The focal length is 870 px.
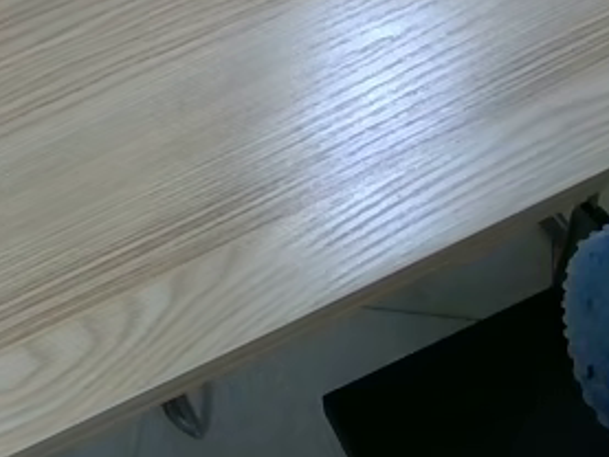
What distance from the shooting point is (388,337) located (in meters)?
1.053

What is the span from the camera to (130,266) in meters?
0.306

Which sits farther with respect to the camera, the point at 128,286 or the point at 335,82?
the point at 335,82

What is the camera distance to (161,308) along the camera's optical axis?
298mm

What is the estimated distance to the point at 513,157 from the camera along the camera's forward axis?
31.9cm

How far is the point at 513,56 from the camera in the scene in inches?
13.35

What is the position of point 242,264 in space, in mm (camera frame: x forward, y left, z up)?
(304, 22, -13)

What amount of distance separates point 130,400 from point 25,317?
5.1 centimetres

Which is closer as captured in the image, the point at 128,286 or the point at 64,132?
the point at 128,286

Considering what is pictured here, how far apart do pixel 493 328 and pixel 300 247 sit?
26.0cm

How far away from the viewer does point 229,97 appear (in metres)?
0.338

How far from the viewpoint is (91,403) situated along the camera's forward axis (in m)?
0.282

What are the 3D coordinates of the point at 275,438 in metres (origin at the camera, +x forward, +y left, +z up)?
(1.002, 0.035, -0.242)

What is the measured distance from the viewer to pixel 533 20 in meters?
0.346

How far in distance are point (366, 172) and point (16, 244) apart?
0.131 m

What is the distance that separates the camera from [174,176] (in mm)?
322

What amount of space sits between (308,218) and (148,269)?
0.060 metres

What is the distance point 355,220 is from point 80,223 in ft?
0.330

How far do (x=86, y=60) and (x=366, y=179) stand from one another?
5.03 inches

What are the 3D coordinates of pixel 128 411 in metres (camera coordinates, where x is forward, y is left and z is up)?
(0.286, 0.059, -0.062)

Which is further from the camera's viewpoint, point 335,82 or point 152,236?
point 335,82
